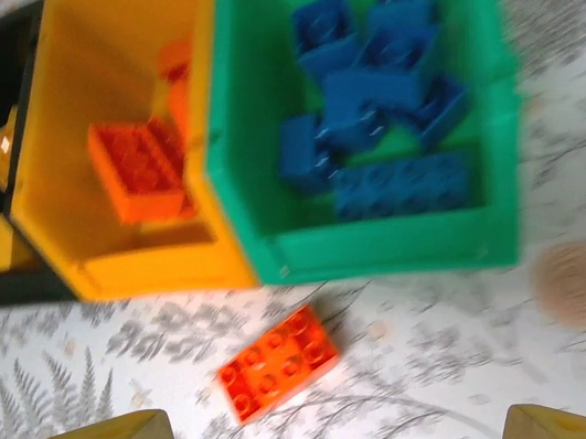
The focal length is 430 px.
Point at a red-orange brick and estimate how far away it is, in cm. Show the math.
Position in the image: (278, 363)
Edges: (258, 340), (295, 393)
Size in pixels = √((295 - 258)² + (393 - 340)²) = 65 px
True size ≈ 3.3 cm
Depth = focal length · true size / size in pixels = 430 · 3.3 / 65 = 21.8 cm
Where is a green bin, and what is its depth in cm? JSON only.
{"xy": [364, 256], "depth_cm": 18.9}
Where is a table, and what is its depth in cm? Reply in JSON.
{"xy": [529, 374], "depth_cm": 19.1}
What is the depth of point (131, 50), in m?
0.282
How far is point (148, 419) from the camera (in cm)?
8.4
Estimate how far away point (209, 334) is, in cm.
25.8
